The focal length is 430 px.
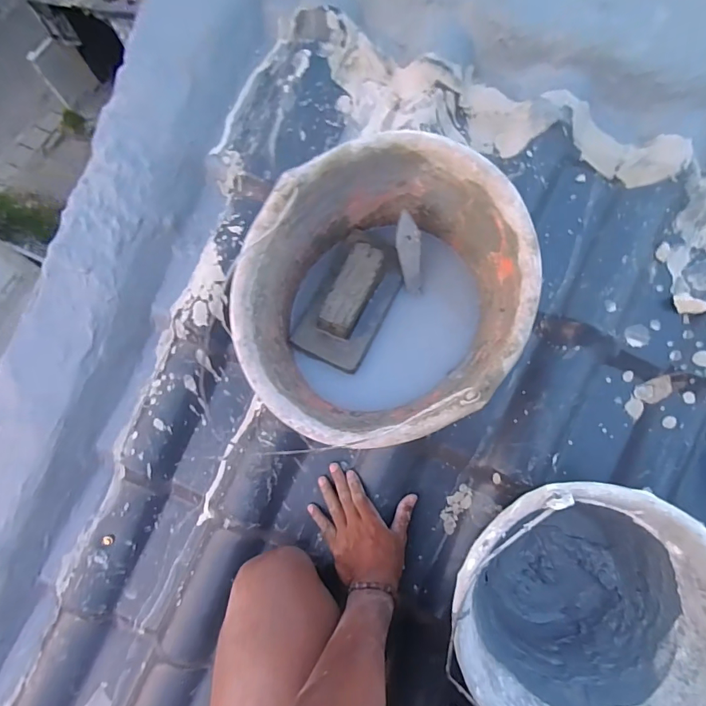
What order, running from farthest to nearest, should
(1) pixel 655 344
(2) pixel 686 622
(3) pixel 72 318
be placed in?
(3) pixel 72 318 → (1) pixel 655 344 → (2) pixel 686 622

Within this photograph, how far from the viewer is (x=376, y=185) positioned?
0.447 metres

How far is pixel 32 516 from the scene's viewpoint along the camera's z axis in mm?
620

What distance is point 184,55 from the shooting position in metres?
0.602

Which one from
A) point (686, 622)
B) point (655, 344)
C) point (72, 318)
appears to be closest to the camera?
point (686, 622)

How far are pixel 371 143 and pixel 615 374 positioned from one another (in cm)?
43.4

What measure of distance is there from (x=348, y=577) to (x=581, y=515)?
1.046 ft

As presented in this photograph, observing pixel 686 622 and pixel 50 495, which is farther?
pixel 50 495

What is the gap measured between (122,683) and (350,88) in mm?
927

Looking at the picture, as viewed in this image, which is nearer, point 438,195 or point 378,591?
point 438,195

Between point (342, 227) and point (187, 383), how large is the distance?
12.35 inches

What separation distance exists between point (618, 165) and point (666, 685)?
60.4 cm

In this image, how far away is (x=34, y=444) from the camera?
0.610 metres

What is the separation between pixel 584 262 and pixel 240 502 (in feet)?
1.866

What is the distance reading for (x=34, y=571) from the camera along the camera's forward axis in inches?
25.45

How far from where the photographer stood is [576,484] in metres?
0.392

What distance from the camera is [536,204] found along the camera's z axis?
558mm

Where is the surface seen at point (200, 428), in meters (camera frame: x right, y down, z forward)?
(-0.216, 0.111, 0.634)

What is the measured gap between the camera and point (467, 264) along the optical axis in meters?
0.496

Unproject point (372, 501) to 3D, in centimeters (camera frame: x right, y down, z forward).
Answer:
(2.8, 20.5, 58.1)

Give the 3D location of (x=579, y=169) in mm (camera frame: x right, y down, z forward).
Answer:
(304, -243, 567)

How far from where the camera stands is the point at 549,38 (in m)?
0.520

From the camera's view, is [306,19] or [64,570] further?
[64,570]
